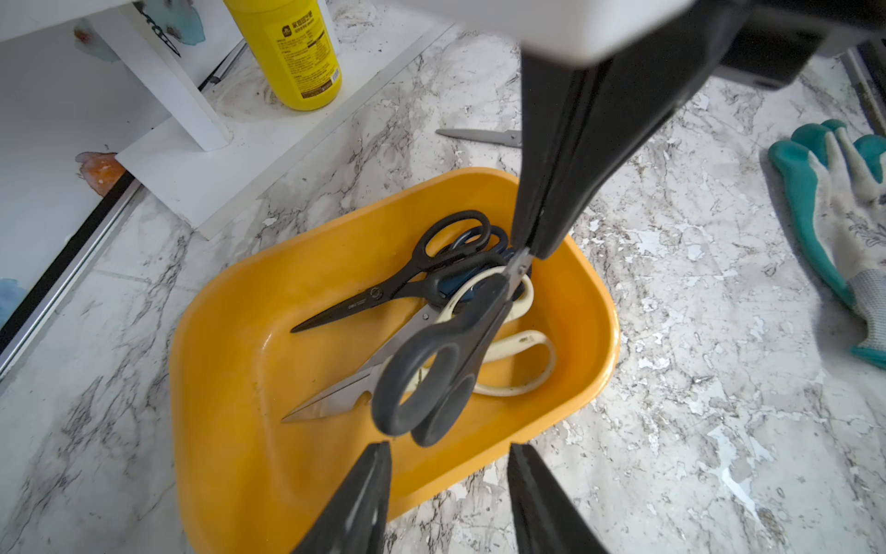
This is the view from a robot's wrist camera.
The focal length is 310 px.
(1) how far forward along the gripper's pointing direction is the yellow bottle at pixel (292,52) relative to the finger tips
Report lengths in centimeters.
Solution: 26.5 centimeters forward.
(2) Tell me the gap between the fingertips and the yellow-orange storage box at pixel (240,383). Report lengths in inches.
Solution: The yellow-orange storage box at pixel (240,383) is 6.9 inches away.
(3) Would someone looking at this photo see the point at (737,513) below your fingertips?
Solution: Yes.
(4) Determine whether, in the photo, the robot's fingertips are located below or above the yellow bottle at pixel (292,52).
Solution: The robot's fingertips appear below the yellow bottle at pixel (292,52) in the photo.
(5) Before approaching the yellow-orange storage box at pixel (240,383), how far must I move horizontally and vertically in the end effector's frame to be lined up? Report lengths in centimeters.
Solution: The alignment correction needed for the yellow-orange storage box at pixel (240,383) in the gripper's own frame is 13.7 centimeters to the left and 6.1 centimeters down.
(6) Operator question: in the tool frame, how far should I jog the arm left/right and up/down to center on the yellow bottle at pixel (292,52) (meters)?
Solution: The alignment correction needed for the yellow bottle at pixel (292,52) in gripper coordinates is 0.136 meters to the left and 0.134 meters up.
